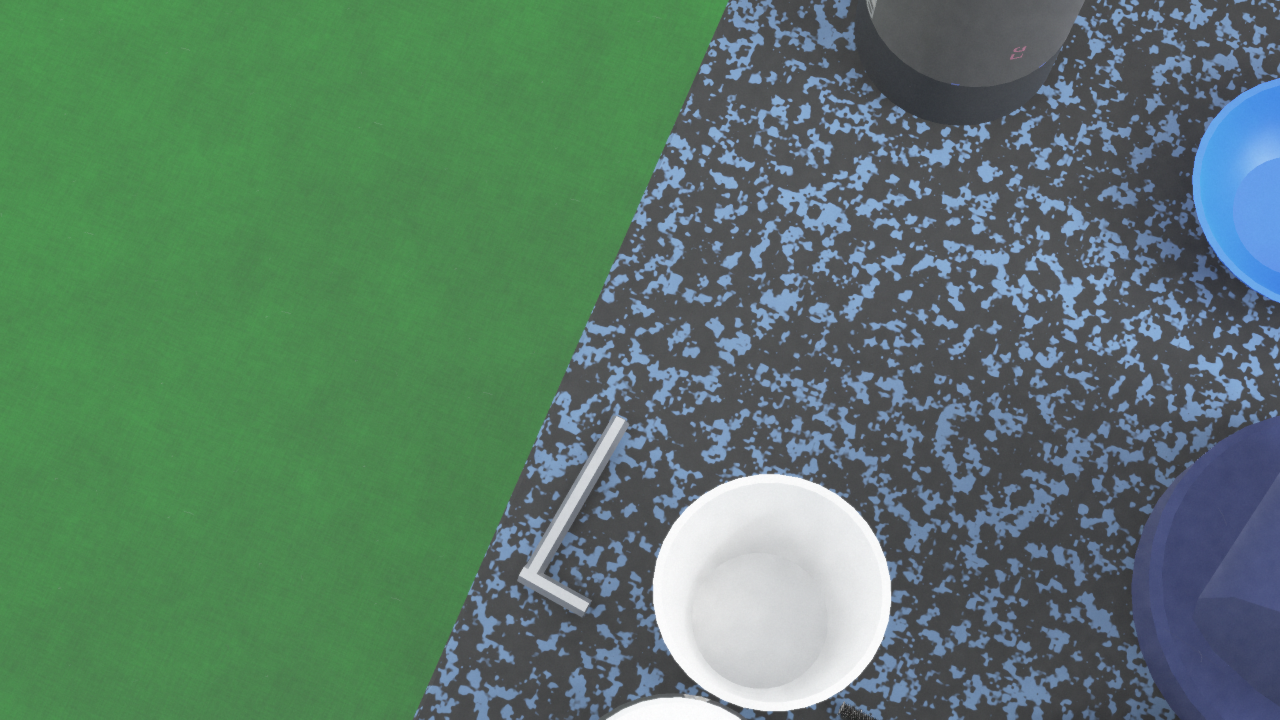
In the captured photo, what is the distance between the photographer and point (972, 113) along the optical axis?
80.2 cm

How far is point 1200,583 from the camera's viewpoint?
72.5 centimetres

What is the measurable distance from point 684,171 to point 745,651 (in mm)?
204

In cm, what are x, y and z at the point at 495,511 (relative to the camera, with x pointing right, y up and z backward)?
(-10.7, -11.2, -141.8)

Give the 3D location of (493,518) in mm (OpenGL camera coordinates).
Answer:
(-109, -117, -1416)

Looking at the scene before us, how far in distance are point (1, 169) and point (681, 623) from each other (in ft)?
3.150

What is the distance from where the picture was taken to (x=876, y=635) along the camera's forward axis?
0.678 metres

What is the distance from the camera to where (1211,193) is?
790 millimetres

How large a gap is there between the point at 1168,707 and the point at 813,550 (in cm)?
15.3

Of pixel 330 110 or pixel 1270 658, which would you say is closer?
pixel 1270 658

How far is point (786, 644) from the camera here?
749 millimetres

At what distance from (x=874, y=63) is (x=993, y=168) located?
0.067m

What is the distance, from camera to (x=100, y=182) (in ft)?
4.889

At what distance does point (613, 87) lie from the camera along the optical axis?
1512mm

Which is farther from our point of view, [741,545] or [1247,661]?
[741,545]

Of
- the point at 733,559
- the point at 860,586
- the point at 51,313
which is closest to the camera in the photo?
the point at 860,586

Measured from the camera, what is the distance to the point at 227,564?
1407mm

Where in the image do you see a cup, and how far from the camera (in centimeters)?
(772, 592), 75.5 centimeters
